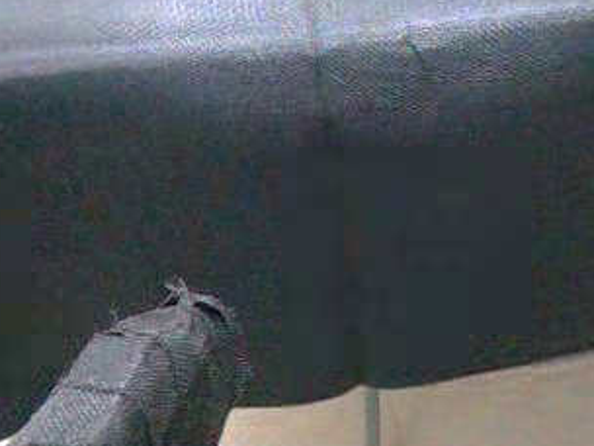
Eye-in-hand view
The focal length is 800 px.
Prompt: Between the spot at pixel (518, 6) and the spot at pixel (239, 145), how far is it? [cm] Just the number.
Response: 8.3

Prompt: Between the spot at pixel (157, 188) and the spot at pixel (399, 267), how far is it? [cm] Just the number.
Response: 7.5

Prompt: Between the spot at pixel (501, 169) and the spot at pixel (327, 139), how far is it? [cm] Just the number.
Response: 5.1

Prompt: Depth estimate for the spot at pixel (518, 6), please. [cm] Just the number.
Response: 20.7

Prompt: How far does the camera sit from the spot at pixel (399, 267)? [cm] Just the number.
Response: 24.3

